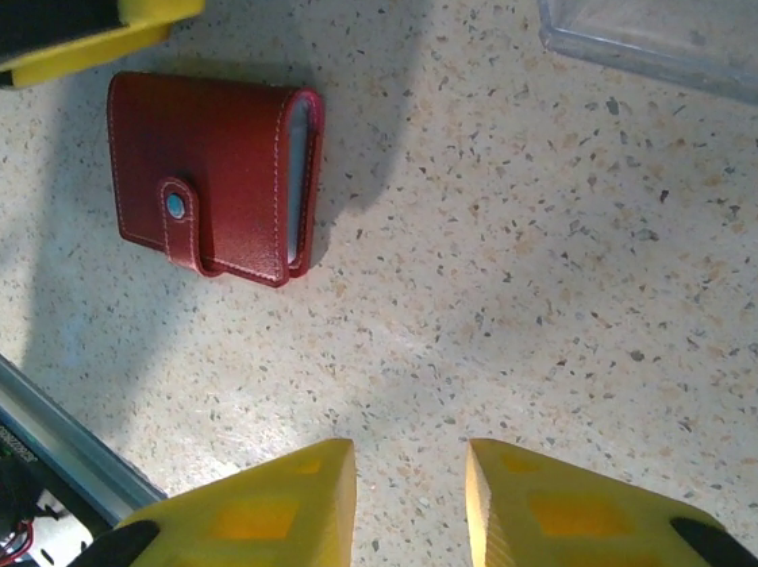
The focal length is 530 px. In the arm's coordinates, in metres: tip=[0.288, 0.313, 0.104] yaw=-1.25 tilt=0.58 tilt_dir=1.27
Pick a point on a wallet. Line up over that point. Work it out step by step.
Wallet: at (215, 158)
Going straight down, the gripper lands at: (542, 339)
Error right in the image ≈ -0.117 m
Error up in the image ≈ 0.062 m
Image right, in the arm's axes = (cos(yaw), sin(yaw)) = (cos(-1.25), sin(-1.25)) = (0.315, -0.949)
Image up, in the arm's axes = (-sin(yaw), cos(yaw)) = (0.949, 0.315)
Move = error right × image right + error up × image up = -0.117 × (0.315, -0.949) + 0.062 × (0.949, 0.315) = (0.022, 0.131) m
New position = tip + move = (0.288, 0.313) + (0.022, 0.131) = (0.310, 0.444) m
Distance to move = √(0.022² + 0.131²) = 0.133 m
Lined up to begin with (within 0.02 m)? 0.133 ≥ 0.02, so no
